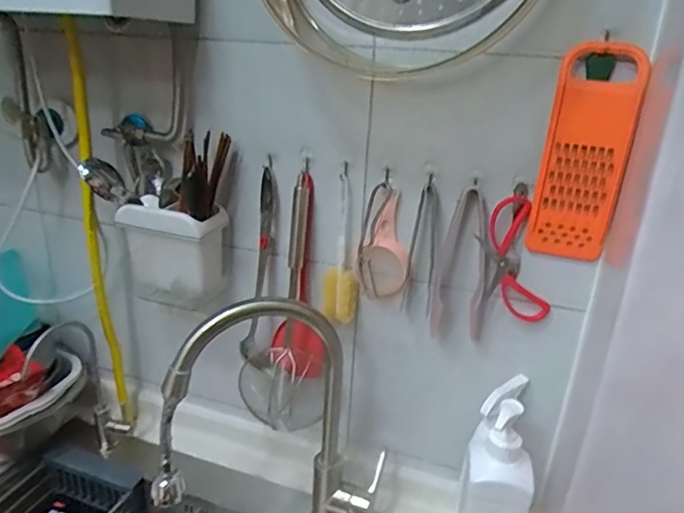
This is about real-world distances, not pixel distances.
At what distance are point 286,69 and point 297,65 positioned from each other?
20 millimetres

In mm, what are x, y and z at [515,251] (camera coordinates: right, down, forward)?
(222, -6, 690)

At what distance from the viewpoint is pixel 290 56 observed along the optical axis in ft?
2.329

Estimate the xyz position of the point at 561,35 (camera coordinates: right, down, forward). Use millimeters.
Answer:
(242, -243, 592)

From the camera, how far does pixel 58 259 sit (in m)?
0.922

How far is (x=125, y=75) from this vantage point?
0.790 meters

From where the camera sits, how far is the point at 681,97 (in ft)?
1.370

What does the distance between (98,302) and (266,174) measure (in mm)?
373

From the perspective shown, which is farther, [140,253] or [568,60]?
[140,253]

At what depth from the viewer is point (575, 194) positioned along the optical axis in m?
0.632

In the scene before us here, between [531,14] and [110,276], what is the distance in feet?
2.462

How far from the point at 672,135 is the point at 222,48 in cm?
56.0

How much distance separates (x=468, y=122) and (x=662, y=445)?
400 mm

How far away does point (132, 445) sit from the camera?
94.2 centimetres

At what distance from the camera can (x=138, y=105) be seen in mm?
835

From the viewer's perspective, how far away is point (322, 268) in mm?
797

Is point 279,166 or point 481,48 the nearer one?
point 481,48

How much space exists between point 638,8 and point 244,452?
869 millimetres

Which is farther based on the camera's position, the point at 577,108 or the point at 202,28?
the point at 202,28

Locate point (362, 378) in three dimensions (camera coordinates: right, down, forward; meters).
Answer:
(0.032, 0.190, 0.839)

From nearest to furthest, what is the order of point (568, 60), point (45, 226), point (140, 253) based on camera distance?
point (568, 60) < point (140, 253) < point (45, 226)

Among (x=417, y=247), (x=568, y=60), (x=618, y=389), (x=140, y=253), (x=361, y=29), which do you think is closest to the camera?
(x=618, y=389)

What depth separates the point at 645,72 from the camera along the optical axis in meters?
0.565
